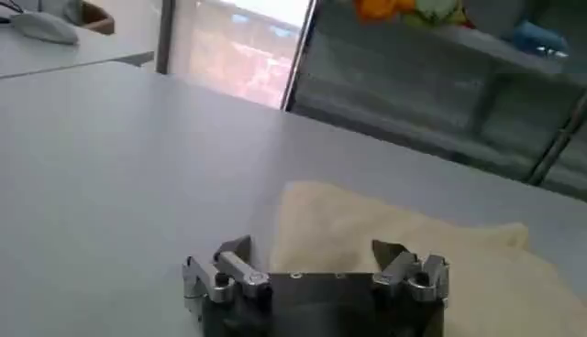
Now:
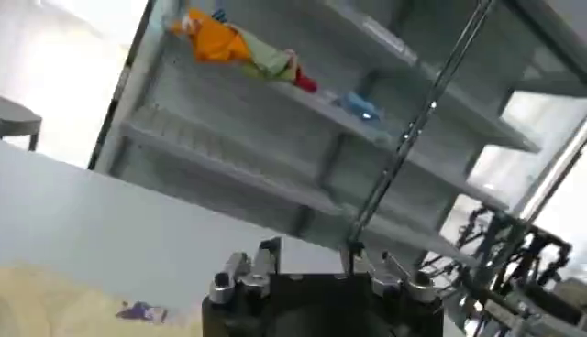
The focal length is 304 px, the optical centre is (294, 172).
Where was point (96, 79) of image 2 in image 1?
[253, 60]
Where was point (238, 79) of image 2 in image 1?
[384, 35]
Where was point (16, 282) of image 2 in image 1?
[377, 198]
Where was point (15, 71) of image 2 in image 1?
[195, 66]
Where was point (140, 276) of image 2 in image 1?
[436, 200]
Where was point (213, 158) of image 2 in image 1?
[376, 116]
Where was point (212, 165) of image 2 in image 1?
[376, 123]
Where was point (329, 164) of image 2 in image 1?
[484, 112]
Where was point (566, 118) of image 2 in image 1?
out of view
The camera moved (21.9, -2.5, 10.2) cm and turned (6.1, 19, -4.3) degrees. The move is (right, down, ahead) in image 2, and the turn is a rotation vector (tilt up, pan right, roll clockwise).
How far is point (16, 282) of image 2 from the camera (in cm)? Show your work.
Same point in image 1: (377, 198)
Lens distortion: small
Without the rotation = (377, 198) rotated by (-6.1, -19, 4.3) degrees = (271, 232)
Parallax in x = 271 − 16 = 255 px
Pixels from centre = 271 − 294 = -23 px
Depth = (focal length × move right − pixels from centre × move ahead) / parallax = (304 × 21.9 − (-23) × 10.2) / 255 = (6657.6 − (-234.6)) / 255 = 6892.2 / 255 = 27.0 cm
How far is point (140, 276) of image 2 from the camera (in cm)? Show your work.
Same point in image 1: (436, 200)
Lens distortion: small
Without the rotation = (436, 200) rotated by (-6.1, -19, 4.3) degrees = (324, 236)
Parallax in x = 324 − 140 = 184 px
Pixels from centre = 324 − 294 = 30 px
Depth = (focal length × move right − pixels from centre × move ahead) / parallax = (304 × 21.9 − 30 × 10.2) / 184 = (6657.6 − 306) / 184 = 6351.6 / 184 = 34.5 cm
